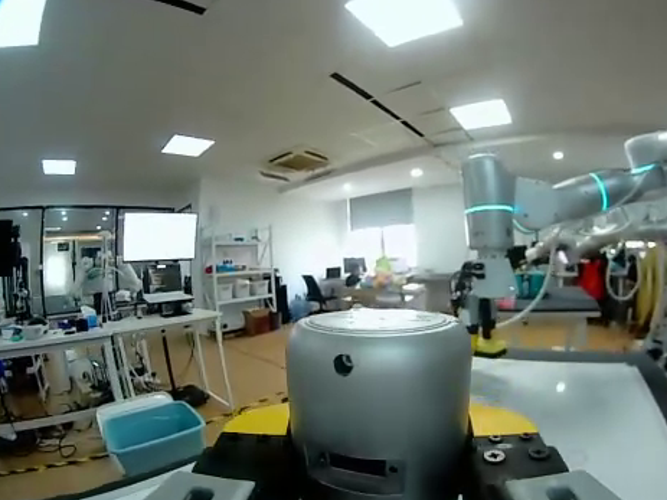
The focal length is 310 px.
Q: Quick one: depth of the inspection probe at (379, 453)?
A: 0.06 meters
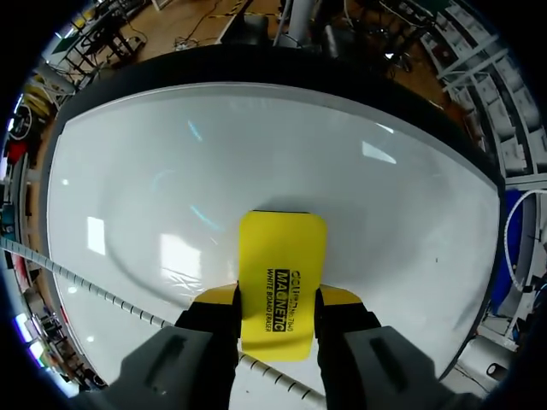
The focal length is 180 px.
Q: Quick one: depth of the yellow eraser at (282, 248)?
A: 0.09 meters
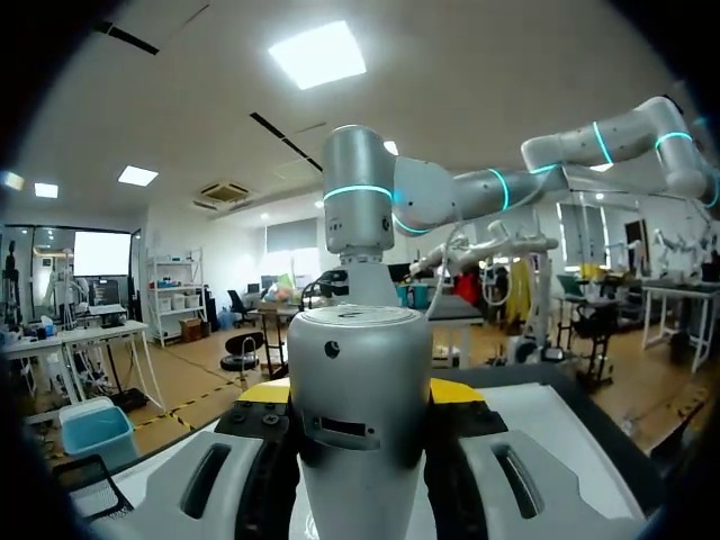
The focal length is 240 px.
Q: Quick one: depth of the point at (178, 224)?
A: 3.69 meters
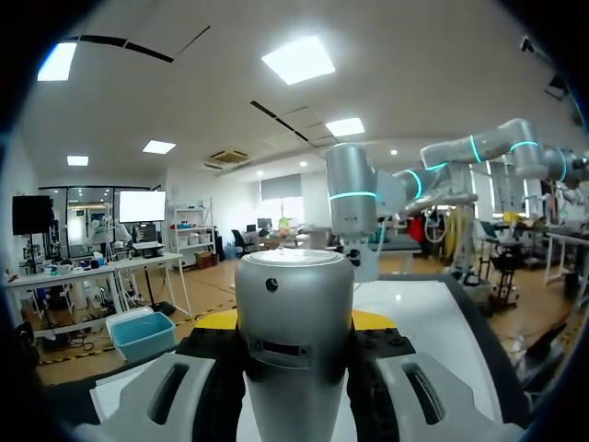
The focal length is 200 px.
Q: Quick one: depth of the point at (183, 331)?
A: 1.50 meters
